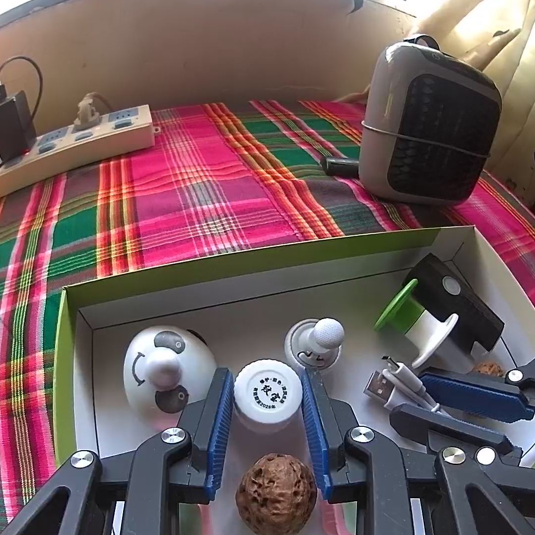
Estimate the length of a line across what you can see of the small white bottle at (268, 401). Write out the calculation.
Actual span ~ 2.8 cm
Opposite edges: (266, 359), (271, 432)
Span in pixels = sqrt((271 - 266)**2 + (432 - 359)**2) = 73 px
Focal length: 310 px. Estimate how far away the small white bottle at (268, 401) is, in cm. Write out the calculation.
Depth = focal length * actual span / span in pixels = 310 * 2.8 / 73 = 11.9 cm
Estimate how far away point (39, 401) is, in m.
0.11
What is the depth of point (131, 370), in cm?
10.8
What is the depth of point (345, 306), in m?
0.16
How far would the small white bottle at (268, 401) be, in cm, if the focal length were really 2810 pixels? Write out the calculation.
Depth = focal length * actual span / span in pixels = 2810 * 2.8 / 73 = 107.8 cm
